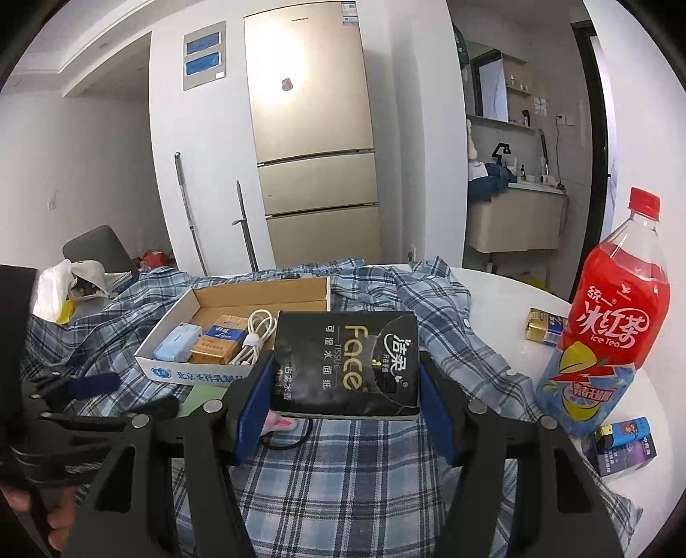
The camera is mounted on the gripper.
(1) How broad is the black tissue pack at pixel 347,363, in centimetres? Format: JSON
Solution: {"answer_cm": 6}
